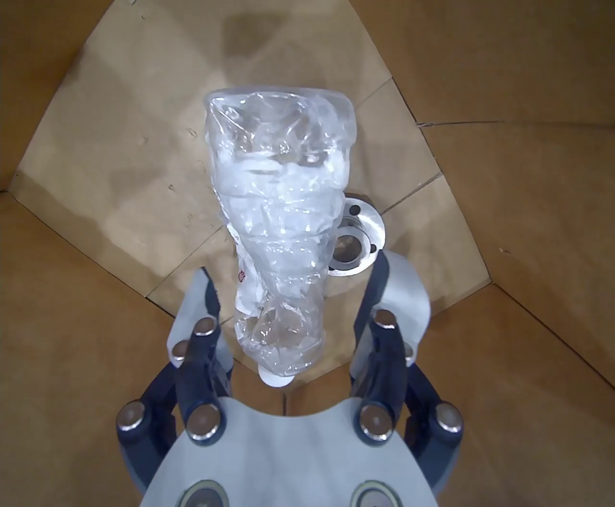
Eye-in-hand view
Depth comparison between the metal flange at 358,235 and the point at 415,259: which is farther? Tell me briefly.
The point at 415,259, I'd say.
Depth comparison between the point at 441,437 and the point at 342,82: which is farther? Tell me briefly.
The point at 342,82, I'd say.
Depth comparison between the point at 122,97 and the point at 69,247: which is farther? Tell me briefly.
The point at 69,247, I'd say.
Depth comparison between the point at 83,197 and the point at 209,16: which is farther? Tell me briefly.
The point at 83,197, I'd say.
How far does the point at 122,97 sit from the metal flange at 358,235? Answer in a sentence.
It's about 15.6 centimetres.
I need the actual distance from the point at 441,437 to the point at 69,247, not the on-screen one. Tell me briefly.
Close to 22.5 centimetres.
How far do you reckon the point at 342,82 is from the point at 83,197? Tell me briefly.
~17.3 centimetres
